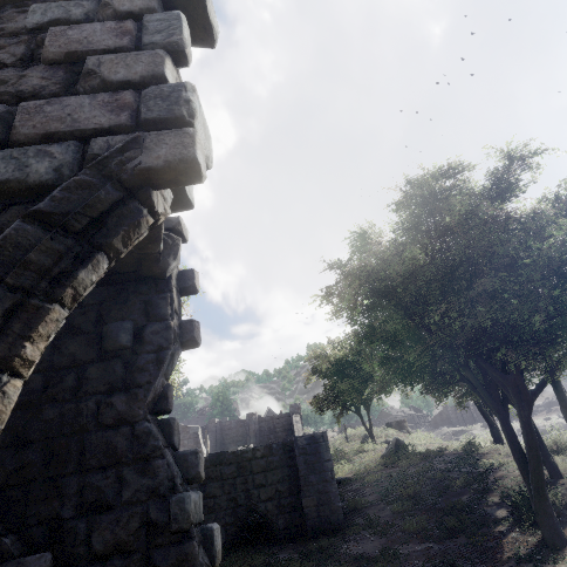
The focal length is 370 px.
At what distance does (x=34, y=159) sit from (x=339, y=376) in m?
31.0

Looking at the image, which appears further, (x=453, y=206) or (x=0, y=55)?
(x=453, y=206)

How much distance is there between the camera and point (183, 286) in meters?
5.77

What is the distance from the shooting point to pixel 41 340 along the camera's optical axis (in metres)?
1.97

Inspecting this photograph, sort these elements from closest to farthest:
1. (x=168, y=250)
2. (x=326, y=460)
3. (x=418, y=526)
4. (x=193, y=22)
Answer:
(x=193, y=22), (x=168, y=250), (x=418, y=526), (x=326, y=460)

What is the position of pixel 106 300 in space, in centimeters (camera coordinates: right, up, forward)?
(-246, -21, 546)

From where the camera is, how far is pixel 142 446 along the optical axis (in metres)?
4.57

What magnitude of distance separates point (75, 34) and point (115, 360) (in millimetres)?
3686

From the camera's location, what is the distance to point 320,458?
14.5 meters

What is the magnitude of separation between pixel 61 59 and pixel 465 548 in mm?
12432

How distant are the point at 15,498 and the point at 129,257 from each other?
2.88 m

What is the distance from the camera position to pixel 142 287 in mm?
5495

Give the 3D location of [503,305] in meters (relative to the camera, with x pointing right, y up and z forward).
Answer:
(4.91, -0.46, 8.09)

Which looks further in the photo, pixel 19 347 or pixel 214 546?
pixel 214 546

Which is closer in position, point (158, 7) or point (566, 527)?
point (158, 7)

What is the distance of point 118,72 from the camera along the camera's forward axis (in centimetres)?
250

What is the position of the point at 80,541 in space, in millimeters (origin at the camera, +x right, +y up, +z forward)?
(-2082, -2654, 4226)

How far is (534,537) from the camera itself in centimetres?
916

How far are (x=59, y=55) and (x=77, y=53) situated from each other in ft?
0.42

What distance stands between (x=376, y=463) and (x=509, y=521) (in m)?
11.8

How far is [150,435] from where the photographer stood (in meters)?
4.61

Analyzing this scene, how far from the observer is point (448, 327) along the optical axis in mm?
9655

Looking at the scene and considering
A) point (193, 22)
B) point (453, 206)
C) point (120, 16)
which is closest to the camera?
point (120, 16)
